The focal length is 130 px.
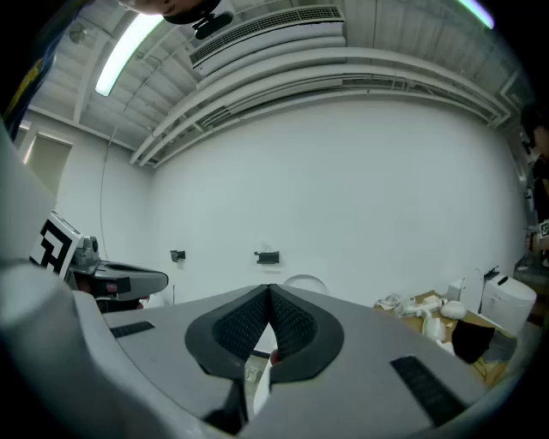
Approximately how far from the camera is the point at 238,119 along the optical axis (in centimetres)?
112.9

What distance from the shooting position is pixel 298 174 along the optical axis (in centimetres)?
96.2

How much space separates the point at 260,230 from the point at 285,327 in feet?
3.115

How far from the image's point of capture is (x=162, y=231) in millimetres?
1523

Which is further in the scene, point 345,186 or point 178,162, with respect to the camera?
point 178,162

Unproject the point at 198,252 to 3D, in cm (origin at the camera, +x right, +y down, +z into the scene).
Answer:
(-78.1, 33.4, 123.0)

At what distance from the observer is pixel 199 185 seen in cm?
131.1

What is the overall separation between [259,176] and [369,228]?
932mm

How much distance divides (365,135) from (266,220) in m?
1.070

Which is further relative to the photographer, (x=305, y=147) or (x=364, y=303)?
(x=305, y=147)

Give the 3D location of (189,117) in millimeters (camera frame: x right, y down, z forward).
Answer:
(-951, -1172, 1082)

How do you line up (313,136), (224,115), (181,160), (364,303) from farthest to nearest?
(181,160)
(224,115)
(313,136)
(364,303)

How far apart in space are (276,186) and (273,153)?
1.042 ft

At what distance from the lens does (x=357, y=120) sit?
0.829 meters

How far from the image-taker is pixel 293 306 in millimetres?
74

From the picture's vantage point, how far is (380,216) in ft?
2.440

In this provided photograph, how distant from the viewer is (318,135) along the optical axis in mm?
931
